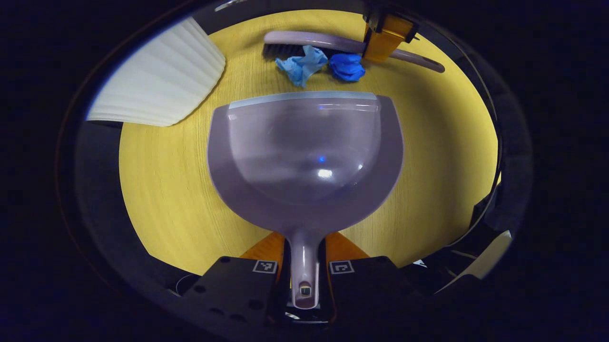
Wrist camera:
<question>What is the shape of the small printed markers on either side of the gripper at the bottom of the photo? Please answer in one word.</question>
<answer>Square</answer>
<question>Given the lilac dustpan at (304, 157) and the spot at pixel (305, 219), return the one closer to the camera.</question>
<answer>The spot at pixel (305, 219).</answer>
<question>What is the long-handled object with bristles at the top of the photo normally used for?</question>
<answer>It is normally used for sweeping up dust and debris.</answer>
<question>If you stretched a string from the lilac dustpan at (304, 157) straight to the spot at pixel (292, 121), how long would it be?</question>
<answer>5cm.</answer>
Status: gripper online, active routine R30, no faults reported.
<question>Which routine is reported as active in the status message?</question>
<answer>Routine R30</answer>
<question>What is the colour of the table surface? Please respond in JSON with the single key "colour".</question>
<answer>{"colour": "yellow"}</answer>
